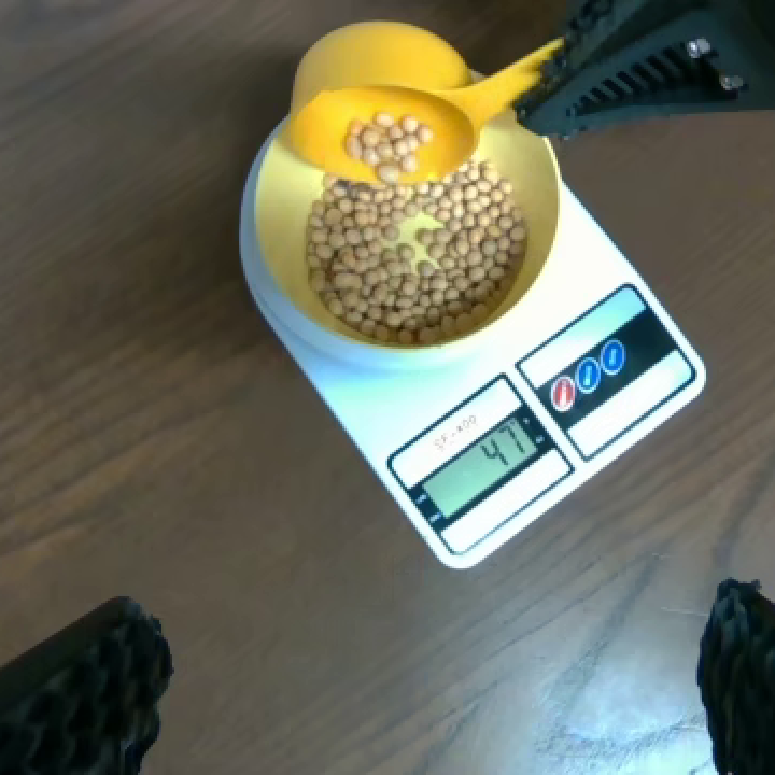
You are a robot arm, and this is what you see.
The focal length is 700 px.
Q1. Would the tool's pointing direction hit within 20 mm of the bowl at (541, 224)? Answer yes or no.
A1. No.

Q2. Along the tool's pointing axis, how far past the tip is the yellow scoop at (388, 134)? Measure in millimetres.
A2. 178 mm.

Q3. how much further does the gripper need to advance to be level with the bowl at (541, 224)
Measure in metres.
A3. 0.212 m.

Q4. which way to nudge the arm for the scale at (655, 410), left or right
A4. Right.

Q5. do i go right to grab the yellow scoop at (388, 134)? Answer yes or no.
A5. No.

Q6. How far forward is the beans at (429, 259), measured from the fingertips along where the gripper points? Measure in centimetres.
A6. 22.3 cm.

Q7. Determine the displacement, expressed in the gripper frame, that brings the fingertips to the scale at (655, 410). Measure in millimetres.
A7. 102 mm right, 78 mm down and 214 mm forward.

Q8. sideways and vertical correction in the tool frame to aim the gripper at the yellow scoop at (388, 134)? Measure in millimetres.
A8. 15 mm left and 46 mm up.

